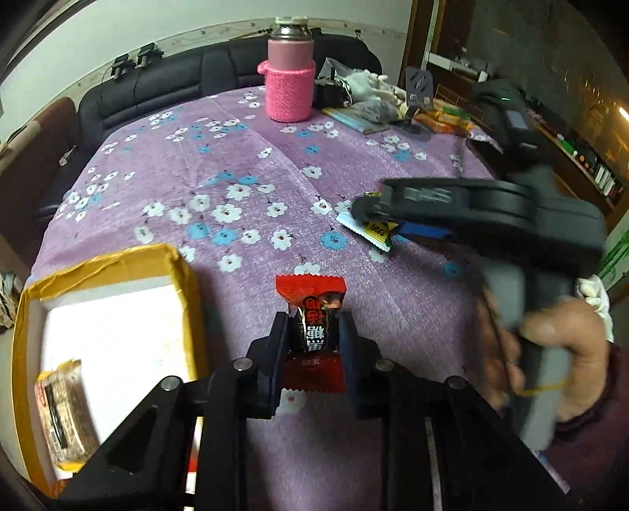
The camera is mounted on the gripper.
- The pink knit-covered flask at (290, 78) to the dark sofa at (157, 78), how far? I need it in cm. Roughly is fine. Return JSON.
- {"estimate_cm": 110}
- which is nearer, the dark sofa at (157, 78) or the spot at (245, 243)
Return JSON.
- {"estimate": "spot at (245, 243)"}
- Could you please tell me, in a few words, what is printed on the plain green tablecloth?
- It's purple, with flowers printed on it
- Report the point-to-point distance between the spot at (333, 368) and the yellow cardboard box at (179, 271). I need it in cm. Roughly is fine. Return JSON.
- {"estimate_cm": 11}
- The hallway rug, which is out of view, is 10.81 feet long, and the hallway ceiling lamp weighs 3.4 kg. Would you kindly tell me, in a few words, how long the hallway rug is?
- 10.81 feet
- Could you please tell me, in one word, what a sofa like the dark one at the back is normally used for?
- Sitting
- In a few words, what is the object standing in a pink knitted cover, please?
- A flask or drink bottle
